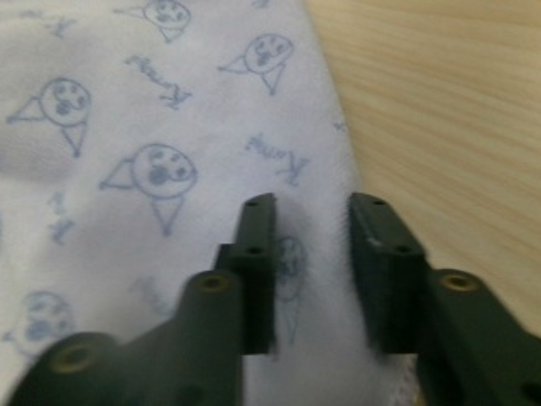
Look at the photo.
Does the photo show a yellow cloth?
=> no
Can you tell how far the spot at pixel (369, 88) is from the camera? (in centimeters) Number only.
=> 14.4
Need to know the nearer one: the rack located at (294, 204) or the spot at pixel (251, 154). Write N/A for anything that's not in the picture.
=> N/A
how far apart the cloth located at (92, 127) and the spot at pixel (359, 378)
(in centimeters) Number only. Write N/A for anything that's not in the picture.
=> 13.1
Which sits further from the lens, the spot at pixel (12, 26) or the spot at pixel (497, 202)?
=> spot at pixel (12, 26)
